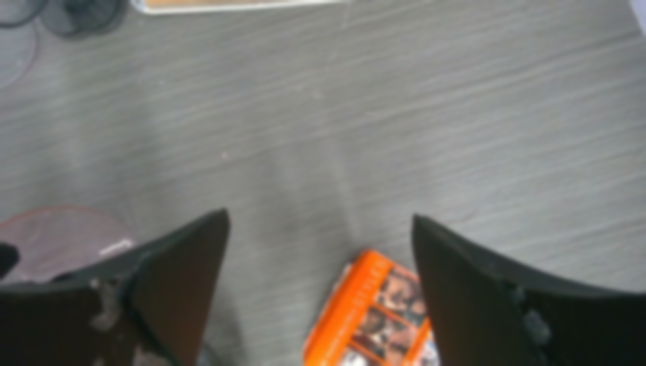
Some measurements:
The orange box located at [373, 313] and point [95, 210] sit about 9.9 inches from each other.
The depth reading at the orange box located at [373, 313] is 9.4 inches.
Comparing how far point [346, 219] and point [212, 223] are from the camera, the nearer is point [212, 223].
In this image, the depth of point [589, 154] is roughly 10.6 inches.
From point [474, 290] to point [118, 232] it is 11.5 inches.
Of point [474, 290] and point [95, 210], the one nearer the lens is point [474, 290].
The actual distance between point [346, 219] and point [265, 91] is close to 5.2 inches.
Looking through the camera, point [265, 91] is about 11.4 inches away.
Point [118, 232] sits 11.1 inches from the camera.
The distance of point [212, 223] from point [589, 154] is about 11.8 inches.
